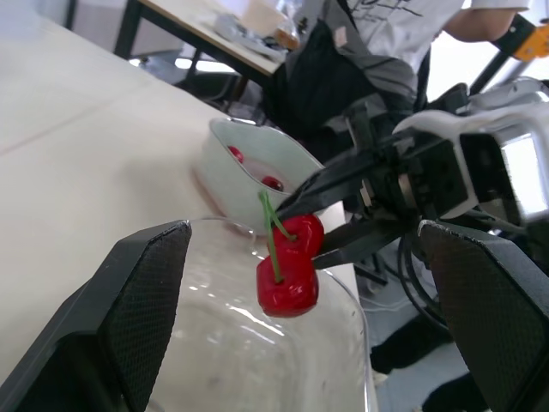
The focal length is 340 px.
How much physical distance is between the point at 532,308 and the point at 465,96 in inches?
6.90

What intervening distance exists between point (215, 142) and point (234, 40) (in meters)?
1.001

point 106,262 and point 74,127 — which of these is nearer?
point 106,262

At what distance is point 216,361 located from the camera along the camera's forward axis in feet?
0.802

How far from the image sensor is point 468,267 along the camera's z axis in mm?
77

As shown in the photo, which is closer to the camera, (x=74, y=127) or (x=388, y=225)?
(x=388, y=225)

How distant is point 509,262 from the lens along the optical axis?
68 millimetres

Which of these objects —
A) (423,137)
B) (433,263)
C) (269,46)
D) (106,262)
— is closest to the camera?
(106,262)

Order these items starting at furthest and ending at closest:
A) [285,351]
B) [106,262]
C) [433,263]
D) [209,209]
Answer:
[209,209]
[285,351]
[433,263]
[106,262]

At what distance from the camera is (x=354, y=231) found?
17.6cm

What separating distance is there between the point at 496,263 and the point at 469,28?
3.611ft

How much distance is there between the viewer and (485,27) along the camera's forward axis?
909mm

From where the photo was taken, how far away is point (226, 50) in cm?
113.6

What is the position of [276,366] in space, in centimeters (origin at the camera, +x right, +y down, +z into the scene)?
(0.1, 12.8, 26.5)

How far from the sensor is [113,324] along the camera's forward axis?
0.057m

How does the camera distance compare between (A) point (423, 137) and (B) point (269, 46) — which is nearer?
(A) point (423, 137)

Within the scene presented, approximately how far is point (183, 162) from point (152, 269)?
0.383m

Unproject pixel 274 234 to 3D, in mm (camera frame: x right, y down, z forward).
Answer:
(-1, 14, 154)

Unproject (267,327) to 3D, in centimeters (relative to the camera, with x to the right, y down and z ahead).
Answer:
(-0.7, 10.6, 29.1)

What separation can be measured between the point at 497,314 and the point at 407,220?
114 mm

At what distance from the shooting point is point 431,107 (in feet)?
0.682

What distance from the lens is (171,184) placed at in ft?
1.282
